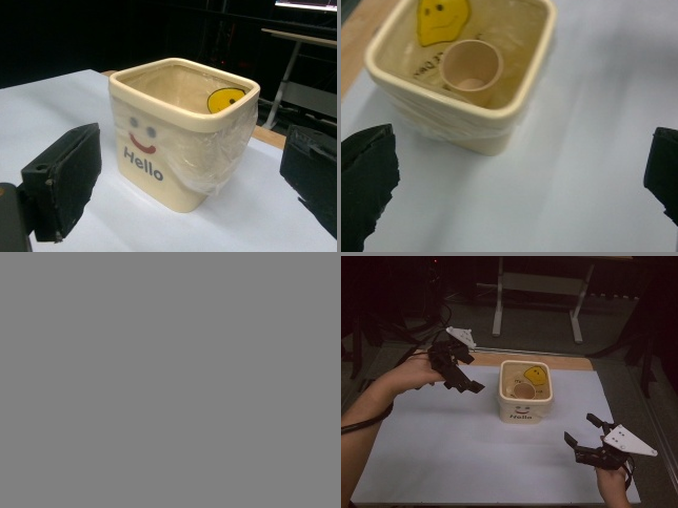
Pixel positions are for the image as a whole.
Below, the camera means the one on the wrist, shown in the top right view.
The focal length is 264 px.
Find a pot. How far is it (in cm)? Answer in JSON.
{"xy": [482, 124], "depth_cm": 24.3}
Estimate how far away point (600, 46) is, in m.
0.439
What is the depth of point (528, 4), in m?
0.288
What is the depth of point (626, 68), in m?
0.423
